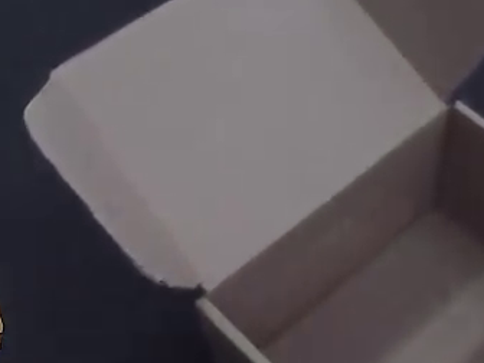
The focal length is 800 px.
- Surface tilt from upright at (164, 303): 90 deg
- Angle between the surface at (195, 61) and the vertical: 64 deg
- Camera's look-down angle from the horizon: 53 deg
